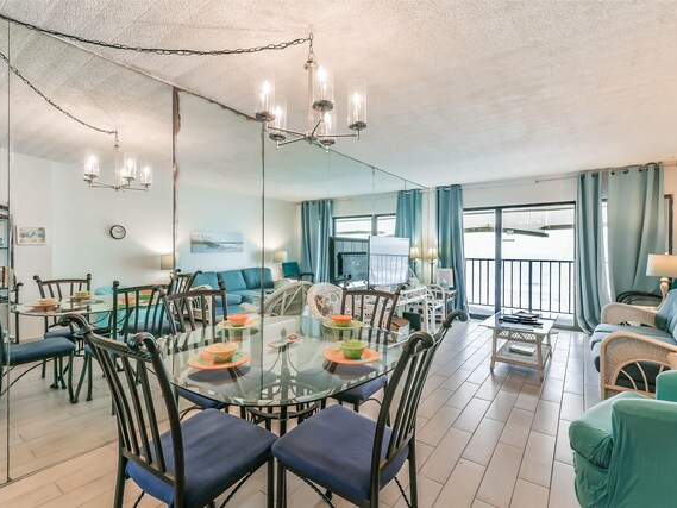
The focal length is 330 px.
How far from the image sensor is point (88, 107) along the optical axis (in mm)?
2150

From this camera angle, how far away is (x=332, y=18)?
1.61m

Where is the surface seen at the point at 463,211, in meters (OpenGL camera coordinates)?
(2.26, 0.78, -5.96)

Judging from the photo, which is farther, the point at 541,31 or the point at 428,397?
the point at 428,397

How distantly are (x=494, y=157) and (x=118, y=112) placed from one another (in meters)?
3.99

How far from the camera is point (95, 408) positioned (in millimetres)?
2329

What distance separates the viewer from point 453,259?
590cm

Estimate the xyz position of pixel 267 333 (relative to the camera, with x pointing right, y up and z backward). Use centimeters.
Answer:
(-50, -56, -227)

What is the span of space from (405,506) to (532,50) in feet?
8.34

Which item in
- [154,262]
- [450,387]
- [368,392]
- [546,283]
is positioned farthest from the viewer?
[546,283]

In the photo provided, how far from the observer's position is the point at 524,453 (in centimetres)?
202

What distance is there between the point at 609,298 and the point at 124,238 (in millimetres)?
5931

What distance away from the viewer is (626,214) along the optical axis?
15.1 ft

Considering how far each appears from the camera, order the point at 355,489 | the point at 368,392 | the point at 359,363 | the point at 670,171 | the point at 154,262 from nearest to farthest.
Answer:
the point at 355,489 < the point at 359,363 < the point at 368,392 < the point at 154,262 < the point at 670,171

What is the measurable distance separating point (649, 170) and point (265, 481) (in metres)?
5.76

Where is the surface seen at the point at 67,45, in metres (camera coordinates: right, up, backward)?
(-1.55, 1.19, -1.82)

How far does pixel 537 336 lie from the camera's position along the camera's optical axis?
325 cm

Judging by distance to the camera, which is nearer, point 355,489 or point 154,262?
point 355,489

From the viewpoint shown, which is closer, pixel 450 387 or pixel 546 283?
pixel 450 387

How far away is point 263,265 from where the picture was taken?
339cm

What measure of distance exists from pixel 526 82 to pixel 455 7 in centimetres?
103

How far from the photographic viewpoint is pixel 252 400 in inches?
49.6

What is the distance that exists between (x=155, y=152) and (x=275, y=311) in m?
1.78
